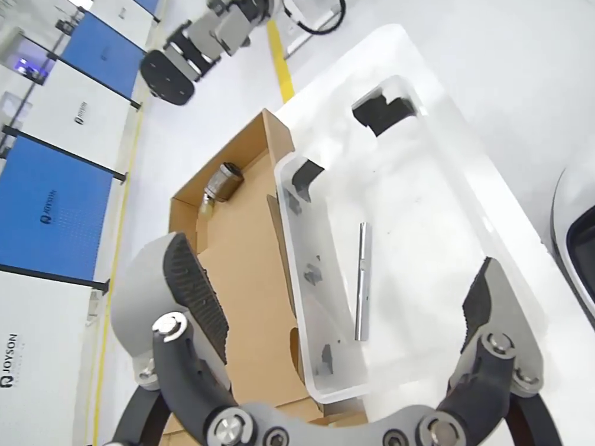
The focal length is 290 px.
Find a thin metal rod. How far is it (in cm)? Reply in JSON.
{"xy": [364, 280], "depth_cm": 35.3}
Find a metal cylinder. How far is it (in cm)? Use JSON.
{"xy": [223, 185], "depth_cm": 58.0}
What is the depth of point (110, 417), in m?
2.006
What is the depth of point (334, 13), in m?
1.831
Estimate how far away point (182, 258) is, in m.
0.103
